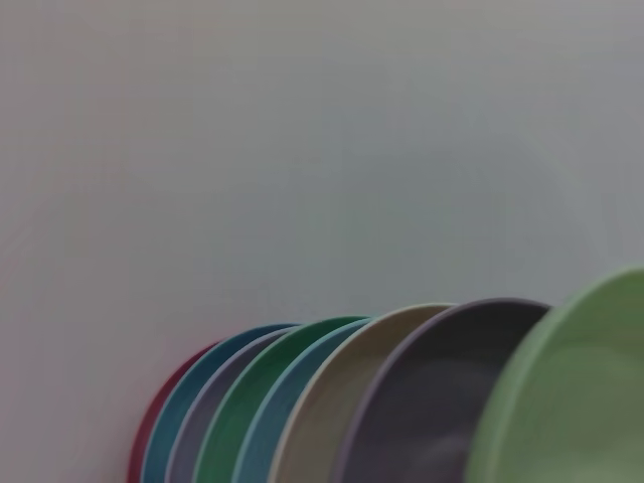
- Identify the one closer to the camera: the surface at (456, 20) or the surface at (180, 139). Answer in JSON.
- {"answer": "surface at (180, 139)"}
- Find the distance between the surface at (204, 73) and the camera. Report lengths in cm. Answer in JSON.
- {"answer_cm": 44.2}
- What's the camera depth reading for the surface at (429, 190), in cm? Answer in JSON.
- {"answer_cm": 47.6}
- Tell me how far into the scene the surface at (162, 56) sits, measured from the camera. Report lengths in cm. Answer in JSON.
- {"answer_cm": 43.0}
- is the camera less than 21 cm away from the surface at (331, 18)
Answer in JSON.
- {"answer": false}
